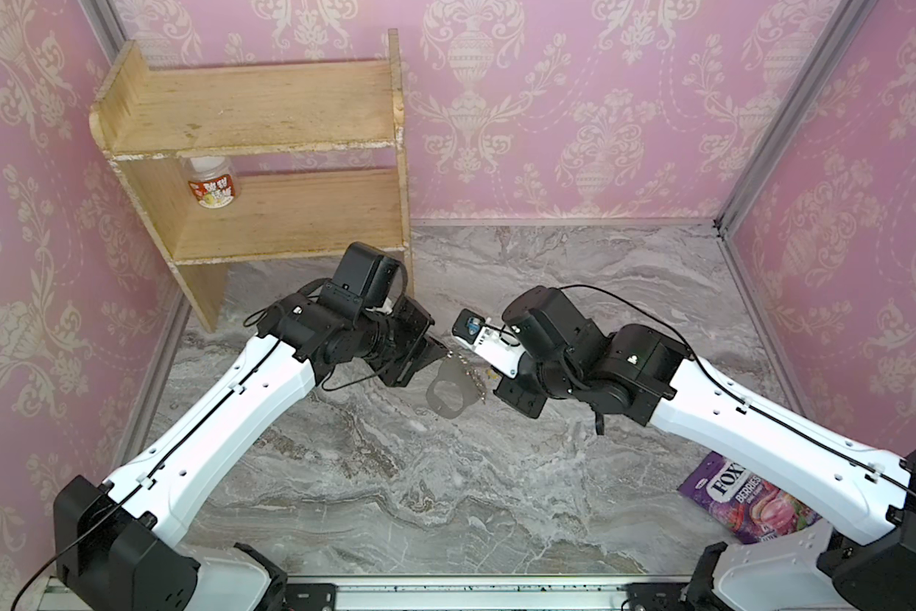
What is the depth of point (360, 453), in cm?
89.8
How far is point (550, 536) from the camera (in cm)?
81.2
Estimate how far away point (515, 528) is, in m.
0.821
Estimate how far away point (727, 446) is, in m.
0.470
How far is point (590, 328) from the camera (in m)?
0.553
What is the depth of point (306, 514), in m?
0.835
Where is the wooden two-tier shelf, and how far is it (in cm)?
(272, 161), 115.7 cm
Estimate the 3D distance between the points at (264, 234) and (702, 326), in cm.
83.5
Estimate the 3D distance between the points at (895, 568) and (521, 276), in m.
0.787
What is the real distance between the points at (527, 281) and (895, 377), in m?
0.606
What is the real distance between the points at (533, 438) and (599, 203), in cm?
58.2
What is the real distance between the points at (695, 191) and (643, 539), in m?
0.750
